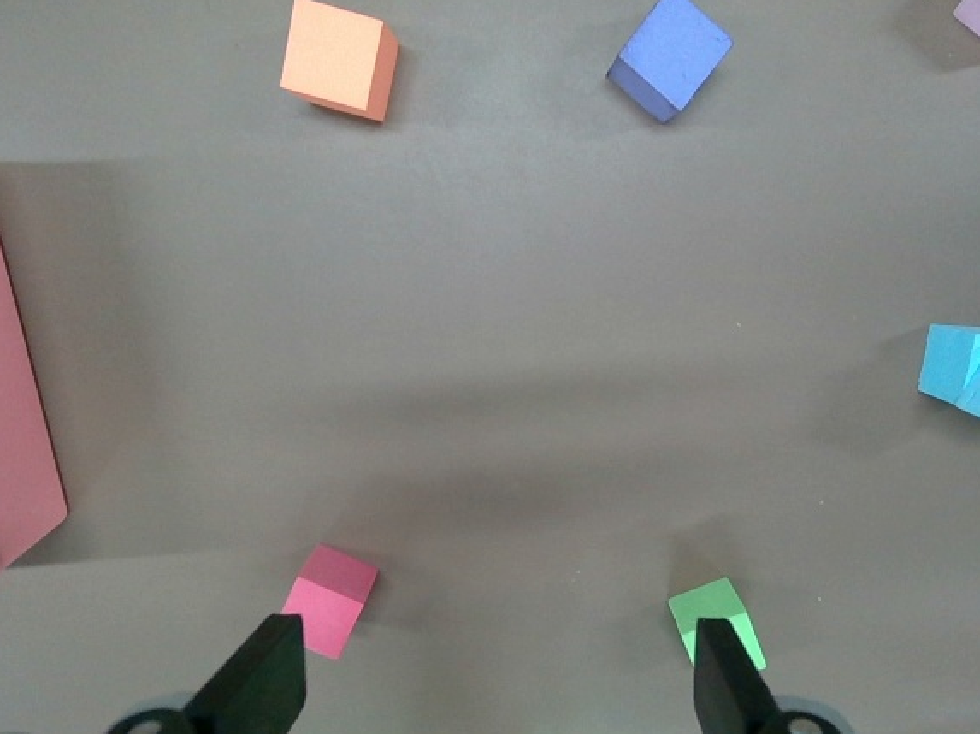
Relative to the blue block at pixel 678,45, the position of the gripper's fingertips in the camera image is lower.
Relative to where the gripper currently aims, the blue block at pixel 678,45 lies 102 mm right and 268 mm up.
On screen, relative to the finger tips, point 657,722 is lower.
